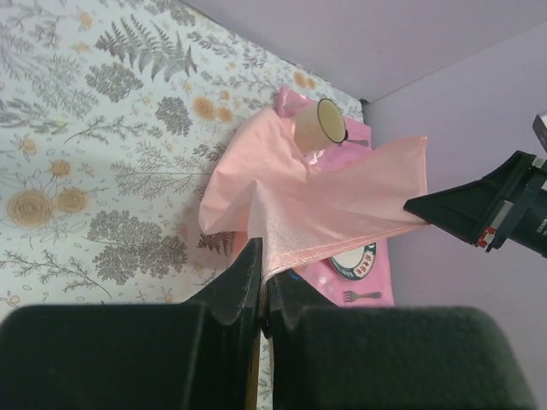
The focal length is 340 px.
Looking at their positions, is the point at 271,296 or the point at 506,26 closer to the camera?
the point at 271,296

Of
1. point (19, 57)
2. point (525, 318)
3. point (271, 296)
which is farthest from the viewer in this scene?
point (525, 318)

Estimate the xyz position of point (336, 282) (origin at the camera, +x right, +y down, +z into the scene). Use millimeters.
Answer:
(137, 147, 663)

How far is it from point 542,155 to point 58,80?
0.836 m

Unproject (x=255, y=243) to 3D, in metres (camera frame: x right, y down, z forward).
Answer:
(-0.005, 0.014, 0.138)

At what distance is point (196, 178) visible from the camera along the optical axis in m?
0.500

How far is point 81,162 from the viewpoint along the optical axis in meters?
0.394

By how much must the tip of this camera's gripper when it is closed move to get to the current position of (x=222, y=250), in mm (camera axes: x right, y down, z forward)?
(-65, 46, 357)

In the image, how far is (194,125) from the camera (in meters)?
0.518

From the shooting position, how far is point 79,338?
32 mm

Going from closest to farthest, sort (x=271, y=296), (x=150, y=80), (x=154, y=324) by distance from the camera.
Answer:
(x=154, y=324)
(x=271, y=296)
(x=150, y=80)

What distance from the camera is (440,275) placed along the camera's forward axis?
76.0 centimetres

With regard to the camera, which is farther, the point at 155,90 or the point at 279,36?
the point at 279,36

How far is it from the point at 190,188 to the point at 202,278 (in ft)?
0.432

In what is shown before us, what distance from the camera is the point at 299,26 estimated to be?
2.112 ft

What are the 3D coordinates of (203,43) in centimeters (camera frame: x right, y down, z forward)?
(-10.7, -28.0, 56.7)

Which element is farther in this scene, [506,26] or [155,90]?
[506,26]

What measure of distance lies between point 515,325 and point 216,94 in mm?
718

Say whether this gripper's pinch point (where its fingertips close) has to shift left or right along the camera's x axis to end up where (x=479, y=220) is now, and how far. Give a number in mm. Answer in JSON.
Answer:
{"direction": "right", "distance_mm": 214}

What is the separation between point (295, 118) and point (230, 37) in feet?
0.624

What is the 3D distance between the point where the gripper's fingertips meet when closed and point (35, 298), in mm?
309

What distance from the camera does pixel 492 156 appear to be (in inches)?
28.18

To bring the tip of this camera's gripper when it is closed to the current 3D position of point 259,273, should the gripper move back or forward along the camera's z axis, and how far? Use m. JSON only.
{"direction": "back", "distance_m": 0.046}

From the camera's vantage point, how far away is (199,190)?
1.639 feet

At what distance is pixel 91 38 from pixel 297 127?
358mm

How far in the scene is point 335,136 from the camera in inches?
24.56

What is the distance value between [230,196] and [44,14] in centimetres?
31.7
